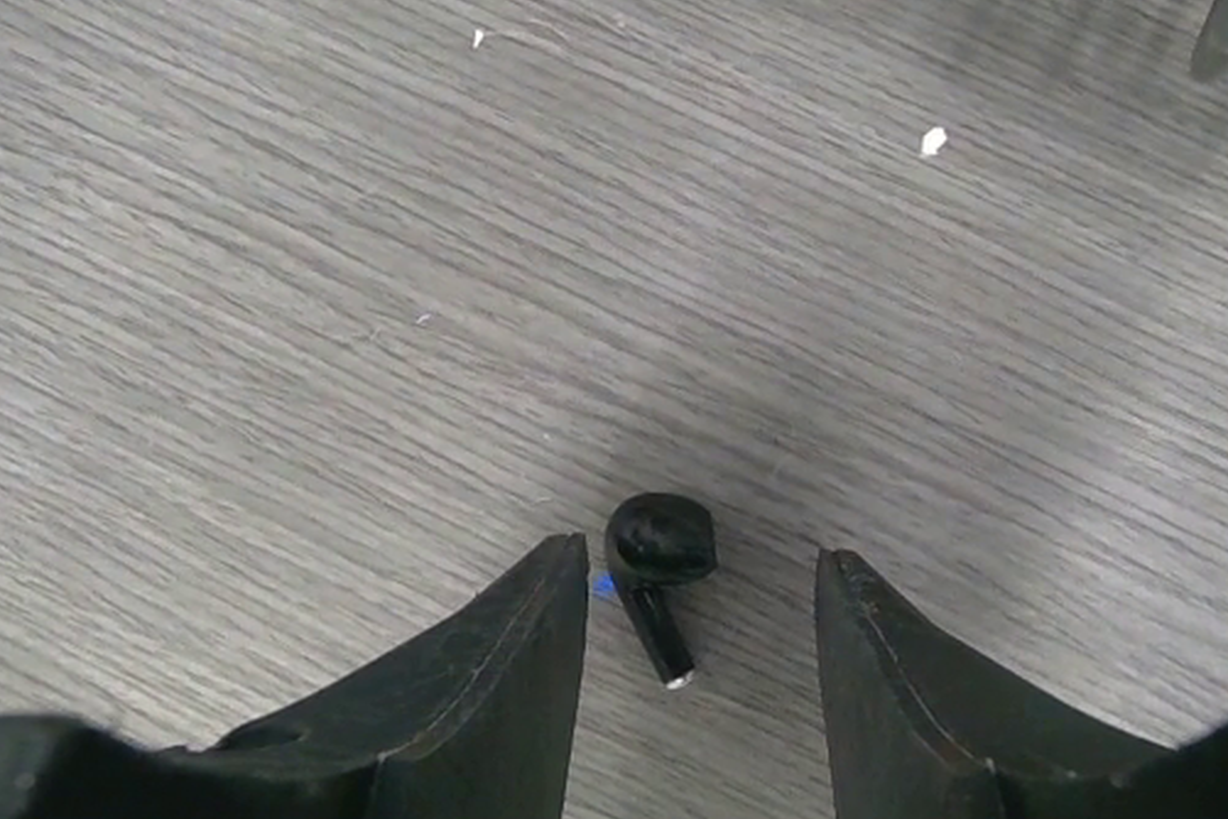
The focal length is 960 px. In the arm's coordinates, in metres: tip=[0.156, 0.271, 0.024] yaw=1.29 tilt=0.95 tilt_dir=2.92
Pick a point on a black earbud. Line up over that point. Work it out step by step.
Black earbud: pixel (658, 530)
Going straight down, the gripper lands at: (698, 577)
Offset right in the image ≈ -0.006 m
Offset up in the image ≈ 0.008 m
Image right, in the arm's axes = (cos(yaw), sin(yaw)) = (cos(1.29), sin(1.29)) = (0.277, 0.961)
Image up, in the arm's axes = (-sin(yaw), cos(yaw)) = (-0.961, 0.277)
Move = offset right × image right + offset up × image up = -0.006 × (0.277, 0.961) + 0.008 × (-0.961, 0.277) = (-0.009, -0.004) m
Goal = tip + move = (0.156, 0.271) + (-0.009, -0.004) = (0.147, 0.267) m
Length of the move = √((-0.009)² + (-0.004)²) = 0.010 m
Lined up already (within 0.02 m)? 0.010 < 0.02, so yes
